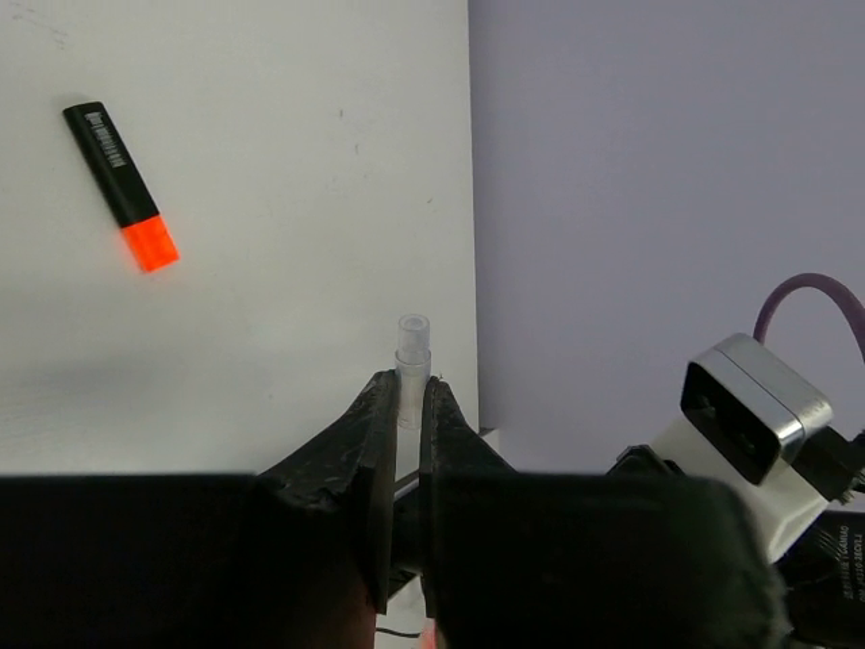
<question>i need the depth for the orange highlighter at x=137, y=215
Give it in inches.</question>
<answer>13.2 in.</answer>
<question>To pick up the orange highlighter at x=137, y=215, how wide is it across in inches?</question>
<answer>1.0 in.</answer>
